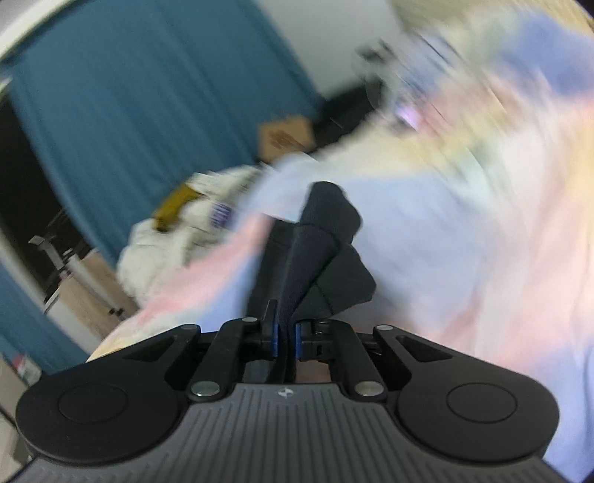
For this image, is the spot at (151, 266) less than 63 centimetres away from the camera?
No

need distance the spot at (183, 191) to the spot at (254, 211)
84 centimetres

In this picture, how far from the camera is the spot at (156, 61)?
130 centimetres

